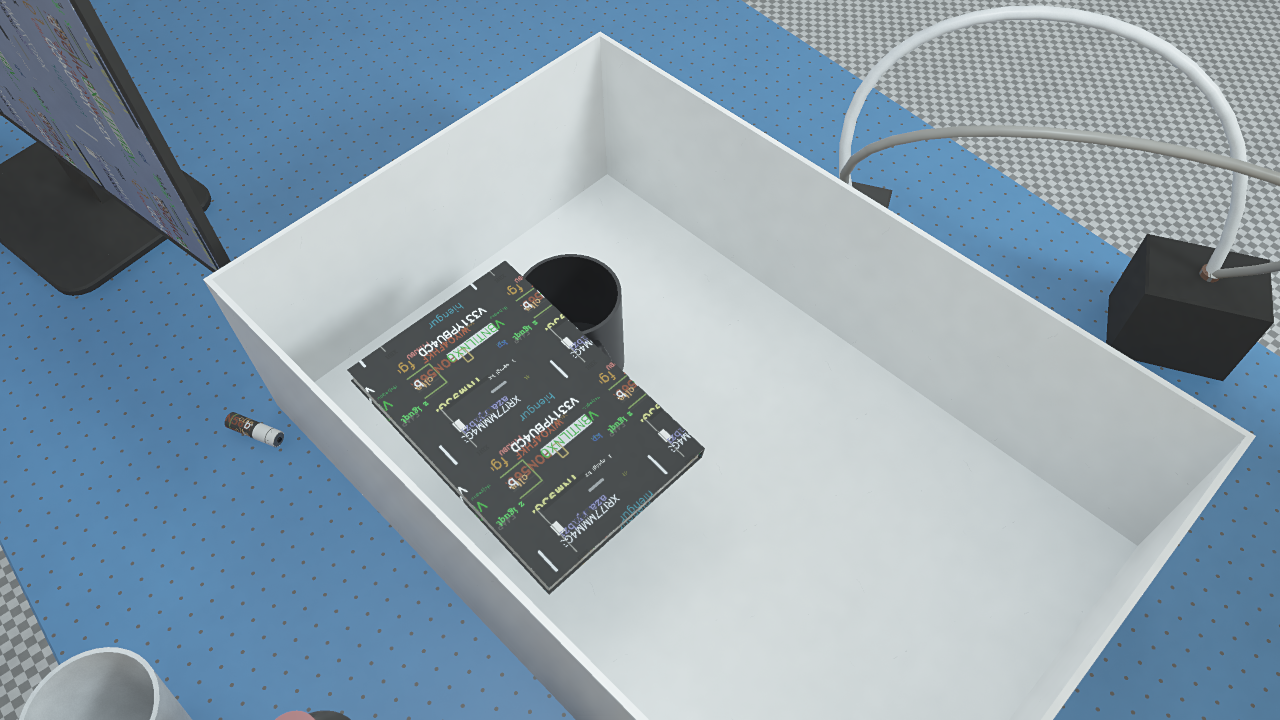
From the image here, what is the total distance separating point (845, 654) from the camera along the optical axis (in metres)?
0.703

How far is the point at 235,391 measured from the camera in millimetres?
845

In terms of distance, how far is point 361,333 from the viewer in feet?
2.803

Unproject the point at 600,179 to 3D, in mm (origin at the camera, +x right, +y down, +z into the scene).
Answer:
(-41, -185, 987)

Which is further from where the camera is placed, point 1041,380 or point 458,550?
point 1041,380

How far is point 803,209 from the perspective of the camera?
0.796 meters

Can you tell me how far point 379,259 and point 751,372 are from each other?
33.4 cm

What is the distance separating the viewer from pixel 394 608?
730mm

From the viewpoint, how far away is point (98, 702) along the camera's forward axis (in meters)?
0.639

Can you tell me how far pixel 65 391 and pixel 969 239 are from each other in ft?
2.769

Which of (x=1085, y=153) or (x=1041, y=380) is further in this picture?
(x=1085, y=153)

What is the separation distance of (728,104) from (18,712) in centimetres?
153.7

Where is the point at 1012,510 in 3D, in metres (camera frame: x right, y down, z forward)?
(0.297, 0.120, 0.768)

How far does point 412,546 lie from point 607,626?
6.56 inches

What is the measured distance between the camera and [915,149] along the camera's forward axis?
39.86 inches

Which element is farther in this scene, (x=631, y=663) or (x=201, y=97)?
(x=201, y=97)

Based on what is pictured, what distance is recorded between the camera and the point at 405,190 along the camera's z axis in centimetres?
79.0

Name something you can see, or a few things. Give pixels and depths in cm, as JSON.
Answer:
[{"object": "book", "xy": [526, 422], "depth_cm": 69.1}]
